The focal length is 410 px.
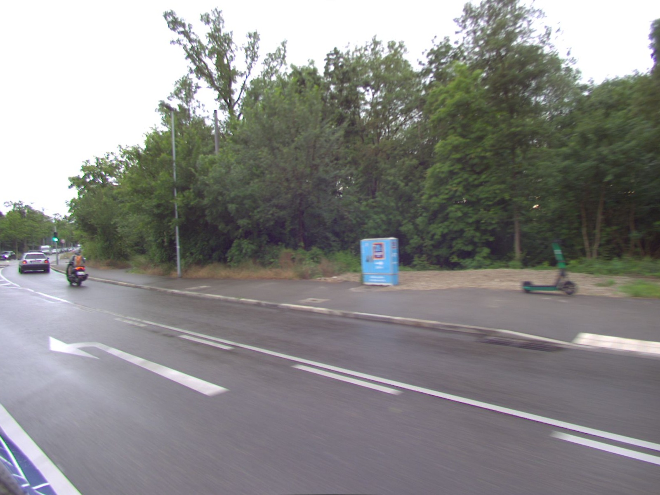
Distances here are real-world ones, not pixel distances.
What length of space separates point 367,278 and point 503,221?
636 centimetres

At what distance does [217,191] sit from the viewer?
58.4ft

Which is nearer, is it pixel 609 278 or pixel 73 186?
pixel 609 278

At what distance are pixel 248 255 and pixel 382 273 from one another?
7.78 meters

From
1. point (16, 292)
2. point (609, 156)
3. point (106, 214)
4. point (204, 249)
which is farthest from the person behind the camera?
point (106, 214)

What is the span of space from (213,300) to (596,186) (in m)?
14.5

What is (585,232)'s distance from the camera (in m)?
16.7

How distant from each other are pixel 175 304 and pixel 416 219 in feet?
44.6

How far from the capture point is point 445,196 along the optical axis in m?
18.9

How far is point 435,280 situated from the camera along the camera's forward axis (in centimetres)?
1369

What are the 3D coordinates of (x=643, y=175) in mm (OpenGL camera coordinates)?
(11539, 2556, -15065)

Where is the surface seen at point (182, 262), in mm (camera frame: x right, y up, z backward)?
(-7619, -772, -21386)

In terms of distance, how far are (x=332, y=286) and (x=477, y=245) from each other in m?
8.45

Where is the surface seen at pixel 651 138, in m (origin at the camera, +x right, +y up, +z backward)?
(10.93, 3.59, -13.88)

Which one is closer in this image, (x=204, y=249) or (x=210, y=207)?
(x=210, y=207)

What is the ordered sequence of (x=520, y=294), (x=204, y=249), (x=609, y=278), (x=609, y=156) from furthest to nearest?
(x=204, y=249) > (x=609, y=156) > (x=609, y=278) > (x=520, y=294)

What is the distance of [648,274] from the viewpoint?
1220 centimetres

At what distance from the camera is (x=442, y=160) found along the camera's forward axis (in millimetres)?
20272

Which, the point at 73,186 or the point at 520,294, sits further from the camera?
the point at 73,186

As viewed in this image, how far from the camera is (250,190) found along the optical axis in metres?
18.6

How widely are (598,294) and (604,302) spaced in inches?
47.7

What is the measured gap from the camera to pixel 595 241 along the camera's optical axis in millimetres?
16201

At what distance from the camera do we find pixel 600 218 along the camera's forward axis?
1675cm
